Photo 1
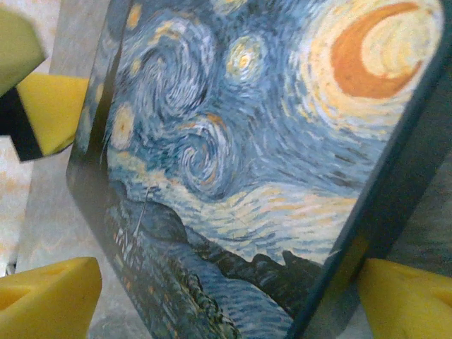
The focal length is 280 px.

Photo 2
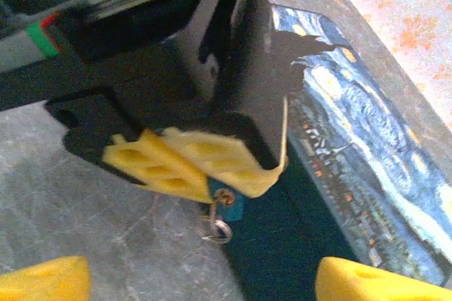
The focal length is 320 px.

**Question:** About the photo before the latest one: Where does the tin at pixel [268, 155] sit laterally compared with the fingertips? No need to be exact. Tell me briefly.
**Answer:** Maybe 12 millimetres right.

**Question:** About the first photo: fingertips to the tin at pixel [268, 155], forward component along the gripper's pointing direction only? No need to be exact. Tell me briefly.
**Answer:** 7 millimetres ahead.

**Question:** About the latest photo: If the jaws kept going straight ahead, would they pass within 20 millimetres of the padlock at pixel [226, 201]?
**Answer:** Yes

